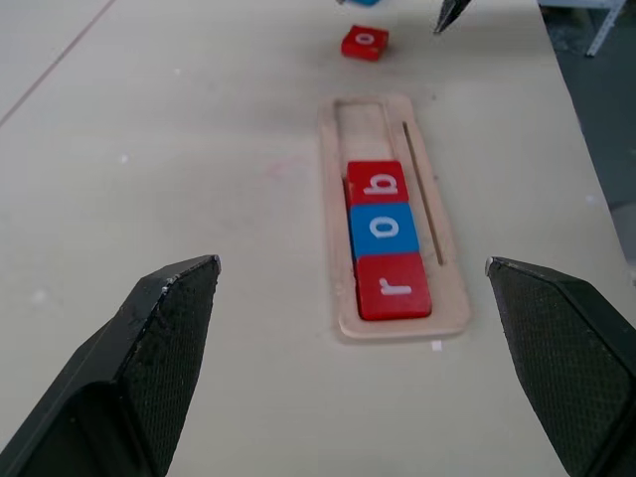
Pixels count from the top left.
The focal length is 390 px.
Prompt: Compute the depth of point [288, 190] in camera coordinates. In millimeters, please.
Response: 207 mm

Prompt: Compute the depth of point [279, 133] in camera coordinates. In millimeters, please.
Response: 231 mm

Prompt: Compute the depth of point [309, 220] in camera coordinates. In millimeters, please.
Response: 196 mm

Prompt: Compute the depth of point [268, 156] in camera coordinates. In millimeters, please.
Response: 221 mm

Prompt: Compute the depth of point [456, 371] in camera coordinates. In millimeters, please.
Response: 156 mm

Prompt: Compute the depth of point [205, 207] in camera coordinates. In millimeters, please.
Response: 199 mm

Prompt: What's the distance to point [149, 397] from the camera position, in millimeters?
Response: 64 mm

